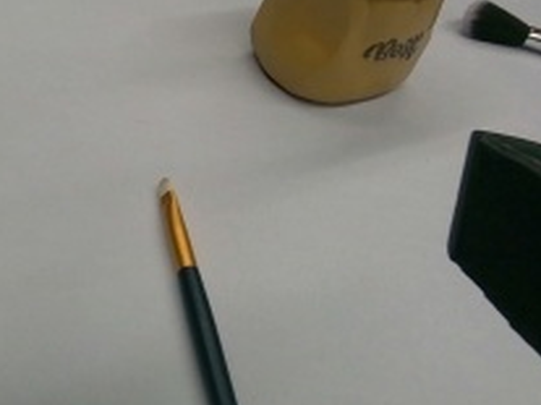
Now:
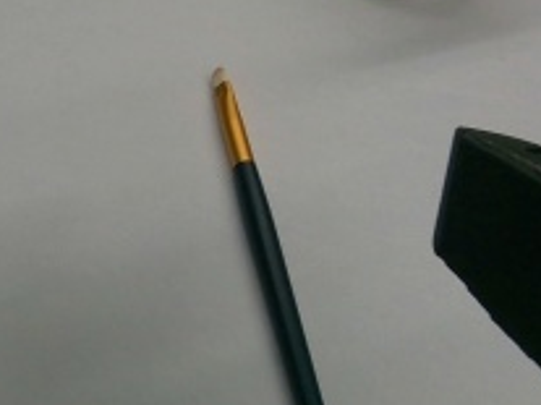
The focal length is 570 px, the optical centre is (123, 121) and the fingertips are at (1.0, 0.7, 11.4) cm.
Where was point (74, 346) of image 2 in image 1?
out of view
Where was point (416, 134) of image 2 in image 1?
[354, 233]
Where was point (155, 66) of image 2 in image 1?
[105, 177]
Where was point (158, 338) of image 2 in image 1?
out of view
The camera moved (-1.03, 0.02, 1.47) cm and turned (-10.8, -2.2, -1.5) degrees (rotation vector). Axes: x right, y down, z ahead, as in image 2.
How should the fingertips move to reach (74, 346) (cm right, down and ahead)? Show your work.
Same point in image 1: out of view, so can't triangulate
Depth by eye: about 14.3 cm
Right of the camera = (x - centre x) * depth / focal length = (74 - 123) * 14.3 / 570 = -1.2 cm
Down from the camera = (y - centre y) * depth / focal length = (346 - 121) * 14.3 / 570 = 5.6 cm
From the fingertips = (right, down, depth) - fingertips = (-1.2, 5.6, 14.3) - (1.0, 0.7, 11.4) = (-2.2, 4.9, 2.9) cm
Between the fingers? no
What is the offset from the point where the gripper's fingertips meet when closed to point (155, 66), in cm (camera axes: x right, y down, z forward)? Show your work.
Same point in image 1: (105, 177)
Lens distortion: small
Corrected for the turn = (105, 177) rotated by (10.8, 2.2, 1.5) degrees = (127, 69)
Disparity in x = 127 - 155 = -28 px
Pixels from centre = 127 - 123 = 4 px
Depth = (focal length * move right - pixels from centre * move ahead) / disparity = (570 * (-1.03) - 4 * 1.47) / (-28) = (-587.1 - 5.88) / (-28) = -592.98 / (-28) = 21.2 cm
Right of the camera = (x - centre x) * depth / focal length = (155 - 123) * 21.2 / 570 = 1.2 cm
Down from the camera = (y - centre y) * depth / focal length = (66 - 121) * 21.2 / 570 = -2.0 cm
From the fingertips = (right, down, depth) - fingertips = (1.2, -2.0, 21.2) - (1.0, 0.7, 11.4) = (0.2, -2.7, 9.8) cm
Between the fingers? no
